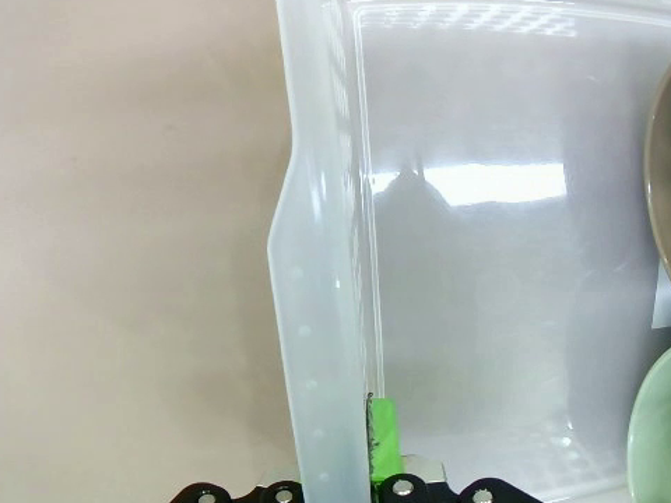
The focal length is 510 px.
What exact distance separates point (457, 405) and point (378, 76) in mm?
119

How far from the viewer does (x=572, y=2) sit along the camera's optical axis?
148 millimetres

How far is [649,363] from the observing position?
0.591 feet

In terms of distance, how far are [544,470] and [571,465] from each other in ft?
0.04

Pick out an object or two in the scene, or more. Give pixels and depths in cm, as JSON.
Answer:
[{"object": "basket", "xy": [480, 186], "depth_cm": 16.1}]

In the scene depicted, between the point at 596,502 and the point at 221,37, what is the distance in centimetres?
24.5

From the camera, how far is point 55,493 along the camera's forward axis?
0.18m

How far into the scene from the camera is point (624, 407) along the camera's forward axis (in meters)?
0.18

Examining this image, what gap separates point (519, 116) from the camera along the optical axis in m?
0.16

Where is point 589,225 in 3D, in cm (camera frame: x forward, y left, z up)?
(16.5, -9.0, 1.0)

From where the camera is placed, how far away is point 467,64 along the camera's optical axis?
153 mm

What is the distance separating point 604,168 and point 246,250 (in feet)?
0.42

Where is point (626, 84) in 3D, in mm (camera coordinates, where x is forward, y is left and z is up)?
(157, -105, 62)

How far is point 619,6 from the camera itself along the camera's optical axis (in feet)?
0.48

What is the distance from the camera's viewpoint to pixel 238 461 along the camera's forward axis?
0.593 feet
